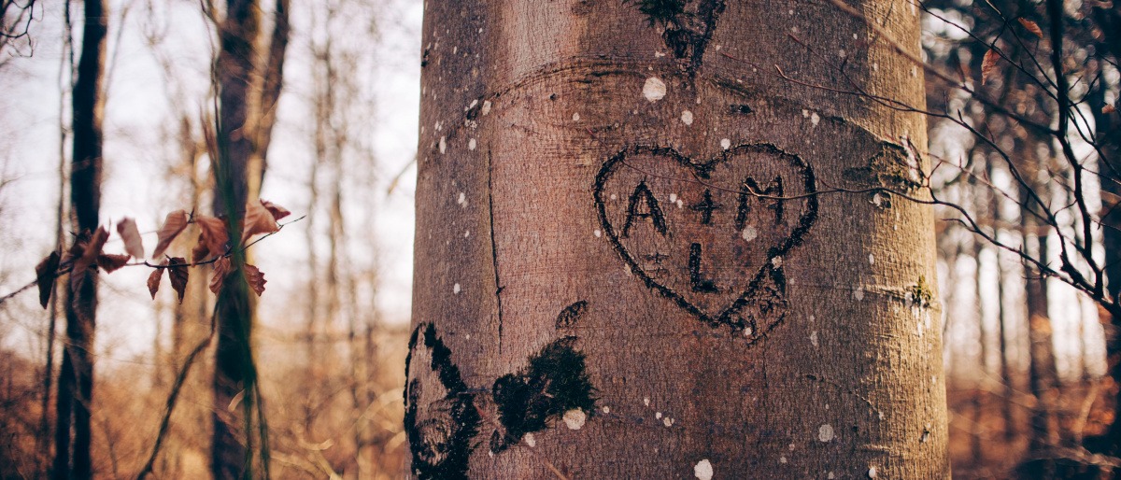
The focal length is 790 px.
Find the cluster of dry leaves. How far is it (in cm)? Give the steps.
Position in the image: (164, 235)
Edges: (35, 272), (279, 229)
Size in pixels = sqrt((279 - 35)^2 + (272 - 229)^2) = 248 px
True size: about 27.0 cm
Distance from the camera = focal length * true size / size in pixels = 790 * 27.0 / 248 = 86.0 cm
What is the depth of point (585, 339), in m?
0.709
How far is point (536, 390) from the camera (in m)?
0.718
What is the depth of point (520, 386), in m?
0.726
